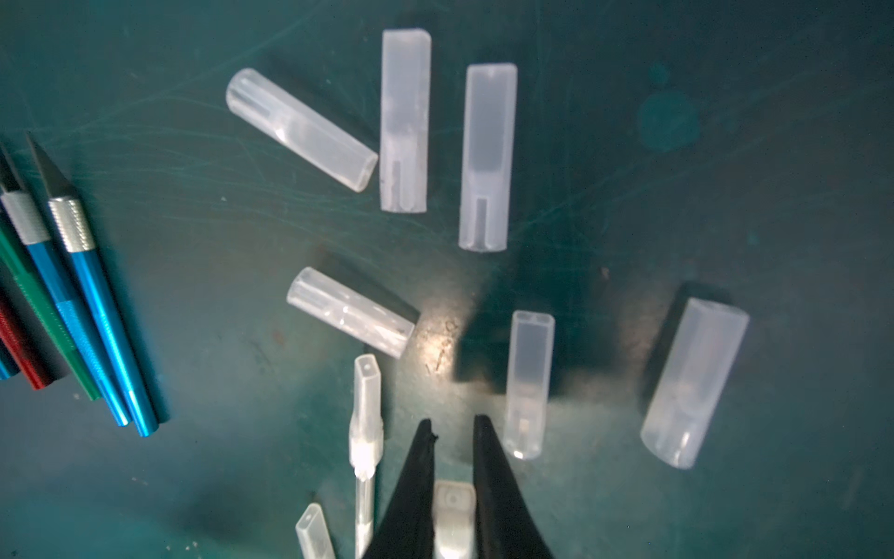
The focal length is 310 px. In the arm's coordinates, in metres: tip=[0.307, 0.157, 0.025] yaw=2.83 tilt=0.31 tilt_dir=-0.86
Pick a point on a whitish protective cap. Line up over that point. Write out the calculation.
Whitish protective cap: pixel (453, 517)
Spot straight below the gripper: (461, 402)
Gap right in the image ≈ 0.006 m (measured in the arm's xy plane; from this camera angle, the point appears left of the landing spot)
Gap up in the image ≈ 0.001 m
Image right, in the arm's axes = (cos(yaw), sin(yaw)) = (cos(2.83), sin(2.83)) = (-0.952, 0.307)
Image up, in the arm's axes = (-sin(yaw), cos(yaw)) = (-0.307, -0.952)
Move = gap right × image right + gap up × image up = 0.006 × (-0.952, 0.307) + 0.001 × (-0.307, -0.952) = (-0.006, 0.001) m
Target = tip + move = (0.307, 0.157) + (-0.006, 0.001) = (0.301, 0.158) m
Distance to move = √((-0.006)² + 0.001²) = 0.006 m
Lined up already (within 0.02 m)? 0.006 < 0.02, so yes
